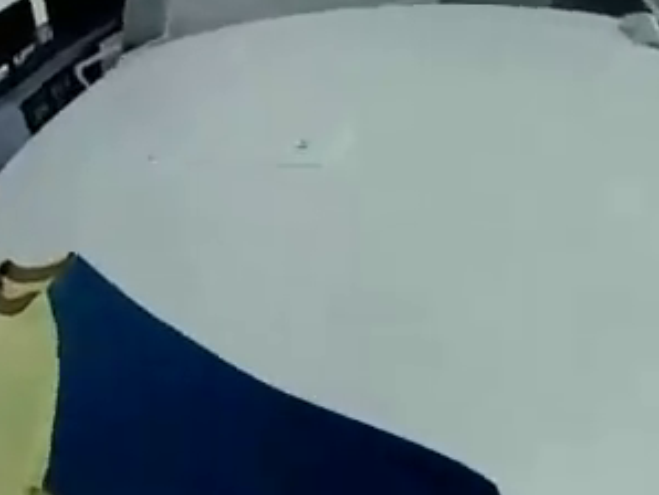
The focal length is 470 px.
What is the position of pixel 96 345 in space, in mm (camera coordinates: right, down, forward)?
(-179, 62, 312)

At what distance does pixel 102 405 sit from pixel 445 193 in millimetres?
288

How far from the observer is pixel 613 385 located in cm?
20.0

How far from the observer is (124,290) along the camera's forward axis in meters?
0.352

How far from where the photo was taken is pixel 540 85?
48.0cm

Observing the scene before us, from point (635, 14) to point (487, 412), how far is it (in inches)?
30.52

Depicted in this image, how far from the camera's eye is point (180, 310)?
319mm

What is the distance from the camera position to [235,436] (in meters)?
0.228

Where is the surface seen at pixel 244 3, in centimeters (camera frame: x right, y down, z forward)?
(-60.5, -140.2, 245.2)

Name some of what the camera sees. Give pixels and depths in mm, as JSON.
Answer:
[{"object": "blue sleeve", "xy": [235, 454], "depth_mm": 219}, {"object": "white table", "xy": [600, 244], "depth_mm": 276}]

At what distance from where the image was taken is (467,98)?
1.545ft

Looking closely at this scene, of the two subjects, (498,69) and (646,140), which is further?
(498,69)

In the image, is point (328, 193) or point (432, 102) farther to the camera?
point (432, 102)

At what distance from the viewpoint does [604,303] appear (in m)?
0.240

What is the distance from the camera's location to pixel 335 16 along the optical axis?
873 millimetres

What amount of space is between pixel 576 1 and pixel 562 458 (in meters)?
2.033

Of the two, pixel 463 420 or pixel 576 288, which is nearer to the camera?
pixel 463 420

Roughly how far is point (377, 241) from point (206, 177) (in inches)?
8.29
